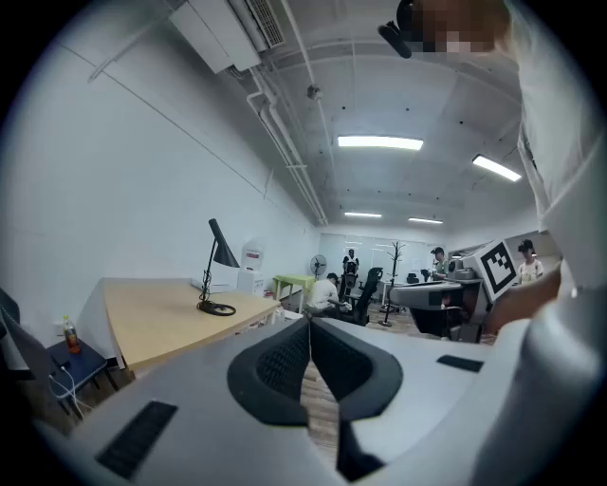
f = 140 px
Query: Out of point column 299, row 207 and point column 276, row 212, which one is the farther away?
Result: point column 299, row 207
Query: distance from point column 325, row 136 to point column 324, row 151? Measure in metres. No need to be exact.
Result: 0.5 metres
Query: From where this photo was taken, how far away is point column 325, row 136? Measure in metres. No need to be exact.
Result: 2.6 metres
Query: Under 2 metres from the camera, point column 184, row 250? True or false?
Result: true
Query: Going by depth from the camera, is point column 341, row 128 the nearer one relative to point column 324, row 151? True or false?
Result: true
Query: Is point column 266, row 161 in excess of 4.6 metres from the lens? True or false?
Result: false
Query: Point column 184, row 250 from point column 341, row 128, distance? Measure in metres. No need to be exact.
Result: 3.2 metres
